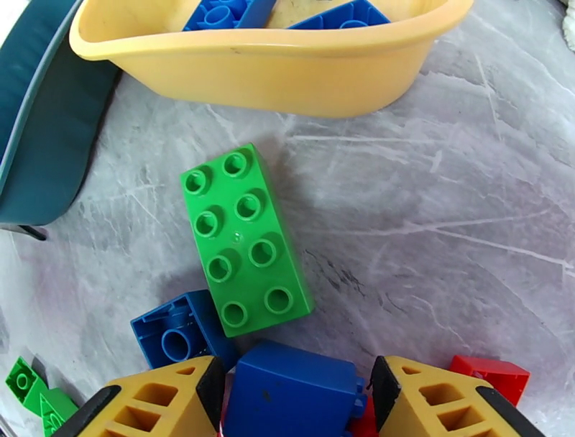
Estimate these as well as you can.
Can you tell me if the long green lego seen at 256,281 is right or left of the blue brick seen at 354,14 in this shot? -> left
Hey, the place where the long green lego seen at 256,281 is: how would the long blue lego seen at 290,392 have to move to get there, in the camera's left/right, up/down and forward/back? Measure in inches. -> left: 0.5in, up: 1.2in, forward: 0.8in
Taking the yellow tray seen at 342,72 as the starting point, is the long green lego seen at 256,281 up or down in the frame? -> down
